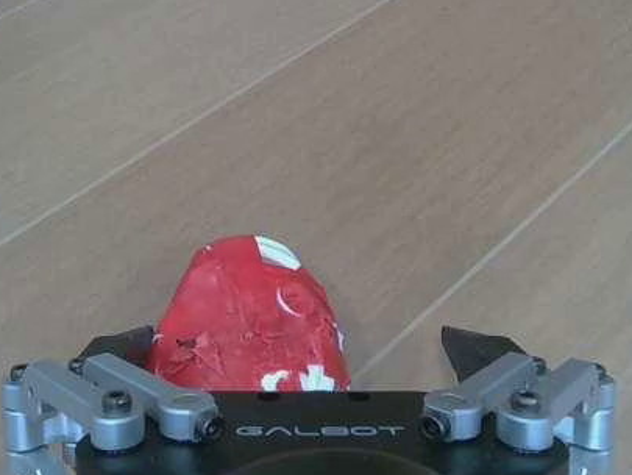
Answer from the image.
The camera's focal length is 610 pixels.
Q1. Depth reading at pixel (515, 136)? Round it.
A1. 29cm.

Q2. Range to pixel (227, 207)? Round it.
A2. 27cm.

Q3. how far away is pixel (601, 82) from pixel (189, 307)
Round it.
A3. 23cm.

